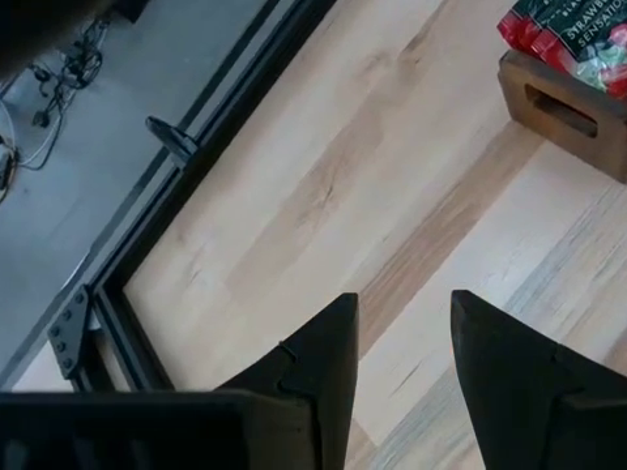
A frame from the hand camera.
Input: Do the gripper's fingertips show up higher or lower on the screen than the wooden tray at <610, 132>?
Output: lower
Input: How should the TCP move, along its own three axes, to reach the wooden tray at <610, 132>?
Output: right: 3.8 in / up: 1.4 in / forward: 3.8 in
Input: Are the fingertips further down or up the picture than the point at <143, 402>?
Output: up
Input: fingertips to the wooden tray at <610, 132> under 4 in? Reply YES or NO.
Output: NO
